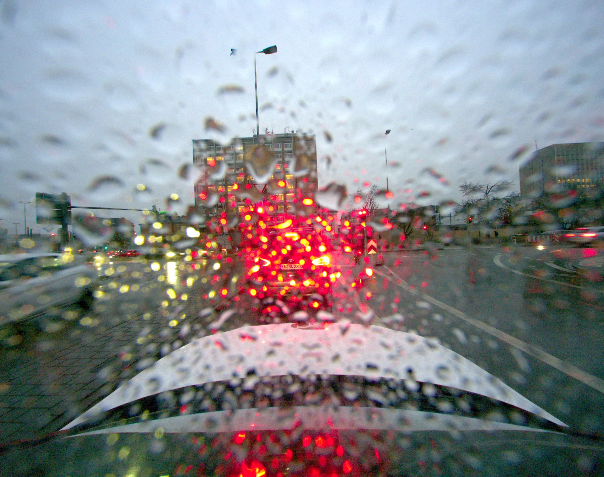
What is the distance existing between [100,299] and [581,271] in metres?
15.8

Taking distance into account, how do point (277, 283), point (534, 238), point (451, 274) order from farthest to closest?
point (534, 238), point (451, 274), point (277, 283)

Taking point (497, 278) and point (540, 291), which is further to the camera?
point (497, 278)

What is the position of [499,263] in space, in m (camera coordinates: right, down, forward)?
(9.32, 1.26, 10.91)

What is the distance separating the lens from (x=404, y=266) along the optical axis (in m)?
11.9

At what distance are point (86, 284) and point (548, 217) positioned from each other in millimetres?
80989

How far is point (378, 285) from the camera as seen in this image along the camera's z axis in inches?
479

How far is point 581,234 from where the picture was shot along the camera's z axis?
54.2 feet

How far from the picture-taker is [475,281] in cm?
742

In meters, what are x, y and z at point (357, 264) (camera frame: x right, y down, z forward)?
(2.82, 1.50, 12.54)

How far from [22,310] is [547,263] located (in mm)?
17101

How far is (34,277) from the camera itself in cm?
426

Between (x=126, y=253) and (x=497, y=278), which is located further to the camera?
(x=126, y=253)

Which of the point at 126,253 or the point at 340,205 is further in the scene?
the point at 126,253

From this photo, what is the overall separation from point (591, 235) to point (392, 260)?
54.0 ft

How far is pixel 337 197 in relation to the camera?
51.7 feet

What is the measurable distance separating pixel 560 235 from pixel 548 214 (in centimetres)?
4791

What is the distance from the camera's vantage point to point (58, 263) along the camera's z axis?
4900mm

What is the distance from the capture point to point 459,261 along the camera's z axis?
39.9 ft

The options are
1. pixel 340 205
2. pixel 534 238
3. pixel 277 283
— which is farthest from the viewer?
pixel 534 238

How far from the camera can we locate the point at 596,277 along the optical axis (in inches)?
295

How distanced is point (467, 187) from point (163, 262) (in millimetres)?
69177

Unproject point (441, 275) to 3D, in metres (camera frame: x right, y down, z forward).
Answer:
(5.05, 1.42, 8.40)
